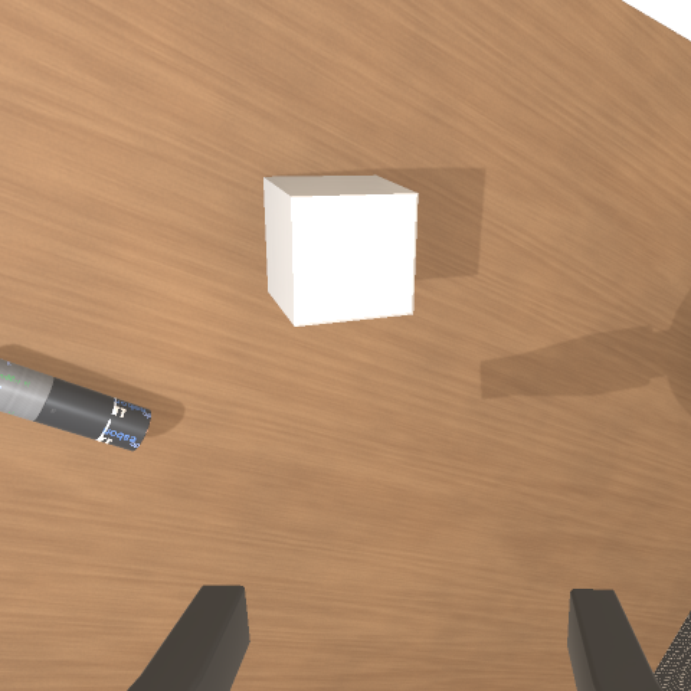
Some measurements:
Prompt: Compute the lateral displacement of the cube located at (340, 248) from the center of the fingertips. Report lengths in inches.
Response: 0.9in left

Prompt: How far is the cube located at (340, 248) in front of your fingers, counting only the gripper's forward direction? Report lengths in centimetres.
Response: 7.8cm

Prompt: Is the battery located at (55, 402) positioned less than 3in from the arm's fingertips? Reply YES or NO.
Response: NO

